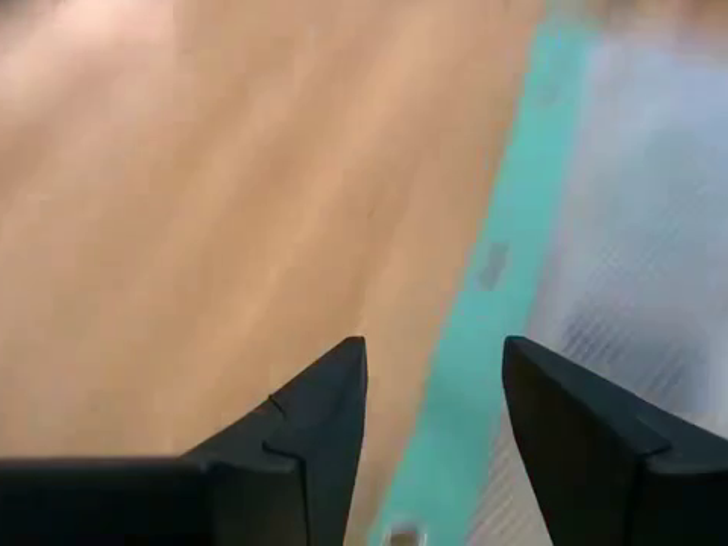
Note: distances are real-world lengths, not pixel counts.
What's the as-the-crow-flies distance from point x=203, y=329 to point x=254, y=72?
approx. 16.2cm
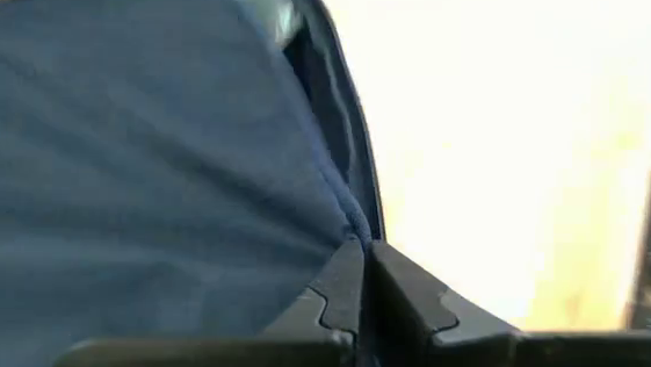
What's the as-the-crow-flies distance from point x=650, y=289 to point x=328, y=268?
approx. 20.5cm
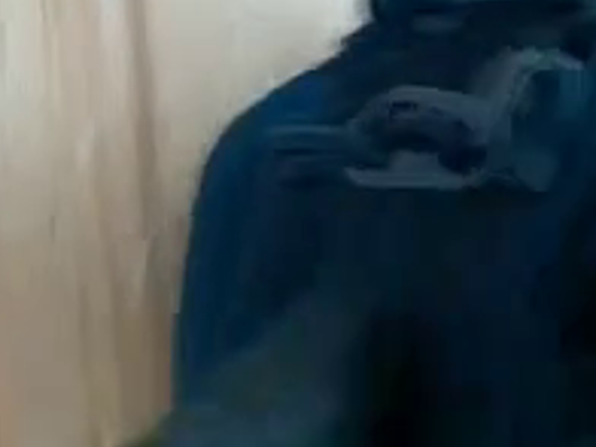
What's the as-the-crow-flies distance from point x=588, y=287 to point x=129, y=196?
approx. 8.3cm
